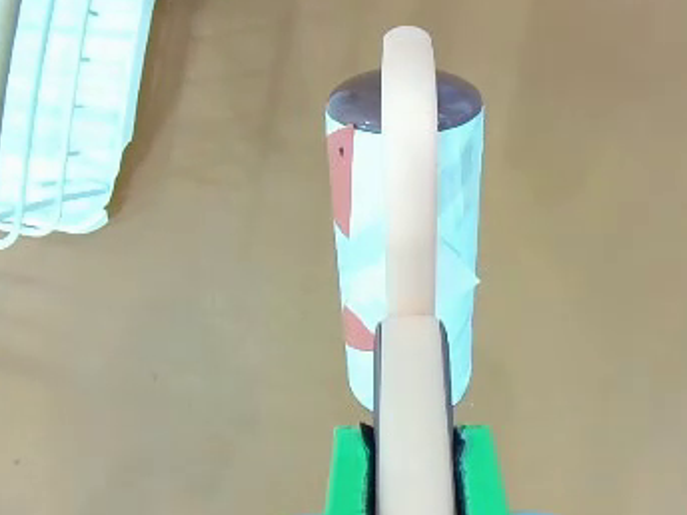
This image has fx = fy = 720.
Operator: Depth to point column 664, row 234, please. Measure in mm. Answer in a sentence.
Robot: The distance from the camera to point column 664, row 234 is 387 mm.
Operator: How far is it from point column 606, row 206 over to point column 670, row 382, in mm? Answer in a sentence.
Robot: As the crow flies, point column 606, row 206 to point column 670, row 382 is 117 mm.
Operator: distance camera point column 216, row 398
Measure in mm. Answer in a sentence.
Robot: Along the camera's viewing axis, point column 216, row 398 is 442 mm out.
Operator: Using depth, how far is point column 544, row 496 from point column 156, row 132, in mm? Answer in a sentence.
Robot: distance from point column 544, row 496 to point column 156, row 132 is roughly 326 mm
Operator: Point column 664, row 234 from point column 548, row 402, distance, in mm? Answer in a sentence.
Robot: distance from point column 664, row 234 to point column 548, row 402 is roughly 122 mm
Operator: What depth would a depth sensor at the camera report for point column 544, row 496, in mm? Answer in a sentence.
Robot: From the lens, point column 544, row 496 is about 427 mm away.
